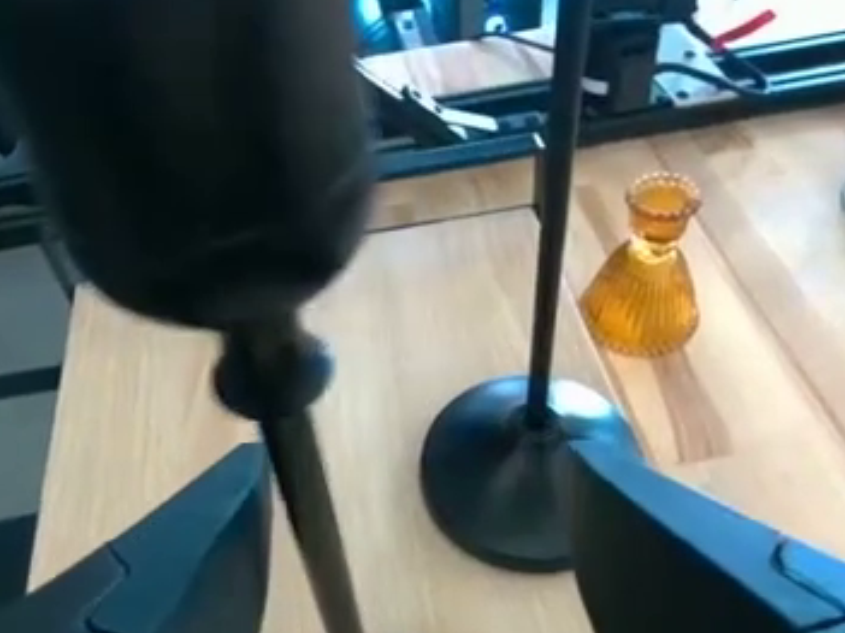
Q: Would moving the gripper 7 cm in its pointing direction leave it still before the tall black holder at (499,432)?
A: yes
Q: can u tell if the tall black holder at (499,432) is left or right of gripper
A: I'd say right.
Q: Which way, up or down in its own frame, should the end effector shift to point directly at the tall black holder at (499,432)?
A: It's down in the gripper's frame.
